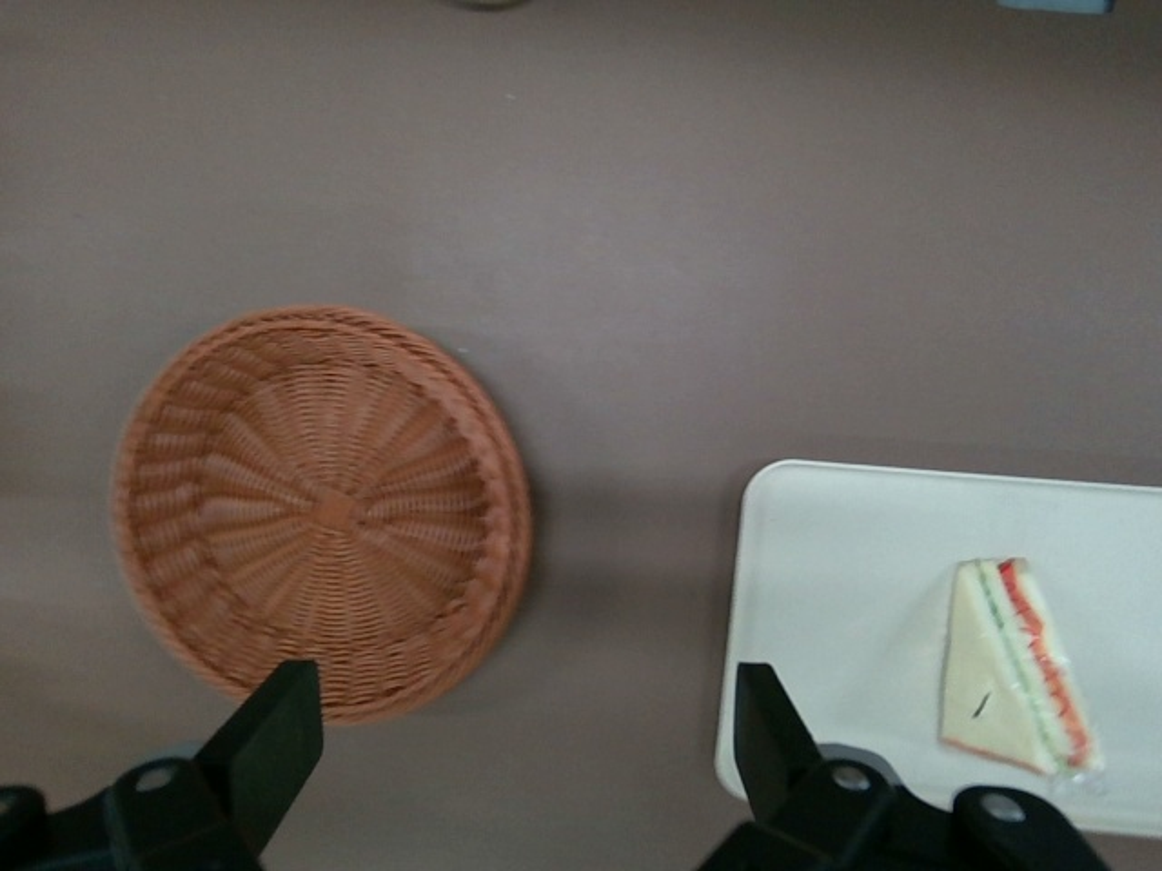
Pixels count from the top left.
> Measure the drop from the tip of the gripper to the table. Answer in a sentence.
The tool tip's height over the table is 36.2 cm.
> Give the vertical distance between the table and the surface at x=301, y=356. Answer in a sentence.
The surface at x=301, y=356 is 2.4 cm above the table.
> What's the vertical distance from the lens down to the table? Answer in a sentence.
The lens's height over the table is 51.8 cm.
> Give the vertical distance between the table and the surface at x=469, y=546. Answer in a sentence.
Measured up from the table, the surface at x=469, y=546 is at 1.6 cm.
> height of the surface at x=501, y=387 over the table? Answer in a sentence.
Measured up from the table, the surface at x=501, y=387 is at 0.0 cm.
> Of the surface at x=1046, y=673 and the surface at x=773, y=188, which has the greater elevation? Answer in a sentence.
Of the surface at x=1046, y=673 and the surface at x=773, y=188, the surface at x=1046, y=673 is higher.
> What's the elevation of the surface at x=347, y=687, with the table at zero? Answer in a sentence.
Measured up from the table, the surface at x=347, y=687 is at 3.6 cm.
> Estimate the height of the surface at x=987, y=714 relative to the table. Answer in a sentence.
Relative to the table, the height of the surface at x=987, y=714 is 2.3 cm.
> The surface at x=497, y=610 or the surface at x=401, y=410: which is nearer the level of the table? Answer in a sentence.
The one that's lower is the surface at x=401, y=410.
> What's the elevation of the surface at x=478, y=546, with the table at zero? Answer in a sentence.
Relative to the table, the height of the surface at x=478, y=546 is 2.0 cm.
